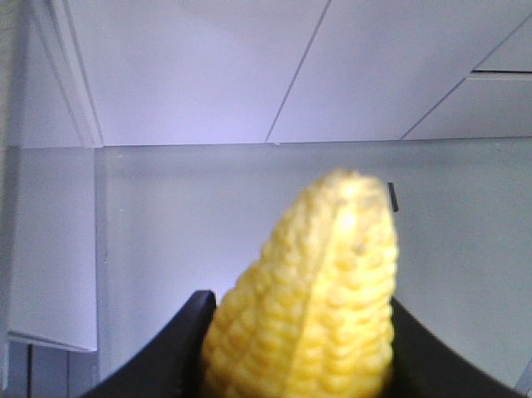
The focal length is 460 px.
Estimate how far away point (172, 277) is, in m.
1.149
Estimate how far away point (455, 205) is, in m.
1.482
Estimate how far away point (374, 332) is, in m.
0.087
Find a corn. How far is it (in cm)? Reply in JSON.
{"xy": [295, 360], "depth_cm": 7.9}
